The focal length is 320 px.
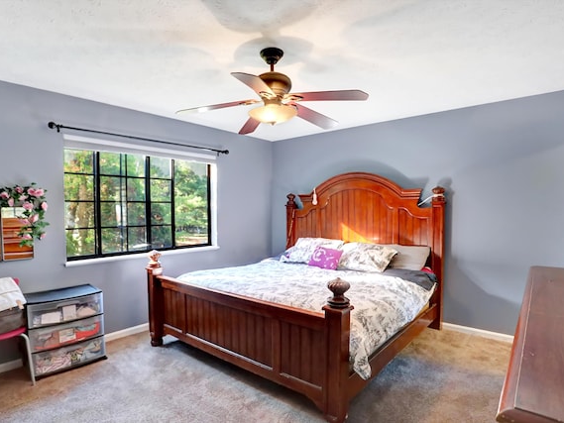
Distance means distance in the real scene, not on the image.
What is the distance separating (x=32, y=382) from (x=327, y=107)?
11.7 feet

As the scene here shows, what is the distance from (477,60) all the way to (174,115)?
300 cm

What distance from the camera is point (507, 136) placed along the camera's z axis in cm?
325

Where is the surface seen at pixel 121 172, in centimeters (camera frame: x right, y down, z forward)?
(-176, -42, 352)

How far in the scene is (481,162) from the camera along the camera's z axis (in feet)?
11.2

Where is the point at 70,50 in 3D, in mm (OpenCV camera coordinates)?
(-1421, -1087, 2161)

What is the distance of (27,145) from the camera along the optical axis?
280 centimetres

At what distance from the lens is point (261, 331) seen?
7.73 feet

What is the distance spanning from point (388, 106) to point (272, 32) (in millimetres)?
1921

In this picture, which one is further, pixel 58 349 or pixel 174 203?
pixel 174 203

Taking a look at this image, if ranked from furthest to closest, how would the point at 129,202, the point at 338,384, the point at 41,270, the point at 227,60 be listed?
1. the point at 129,202
2. the point at 41,270
3. the point at 227,60
4. the point at 338,384

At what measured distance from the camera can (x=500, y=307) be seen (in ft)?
10.9

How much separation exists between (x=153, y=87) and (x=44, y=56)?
807 mm

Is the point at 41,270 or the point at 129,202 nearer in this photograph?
the point at 41,270

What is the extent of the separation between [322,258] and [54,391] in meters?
2.62

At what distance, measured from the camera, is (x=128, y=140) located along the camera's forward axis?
3421 mm

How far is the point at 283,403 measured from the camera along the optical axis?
87.9 inches

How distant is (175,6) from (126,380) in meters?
2.61

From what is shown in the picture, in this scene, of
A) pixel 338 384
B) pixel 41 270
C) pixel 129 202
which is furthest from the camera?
pixel 129 202

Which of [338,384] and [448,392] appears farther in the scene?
[448,392]

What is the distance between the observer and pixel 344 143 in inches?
174

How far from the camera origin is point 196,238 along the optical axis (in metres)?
4.31

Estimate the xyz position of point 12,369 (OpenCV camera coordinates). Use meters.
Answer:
(-2.28, 1.33, 2.71)
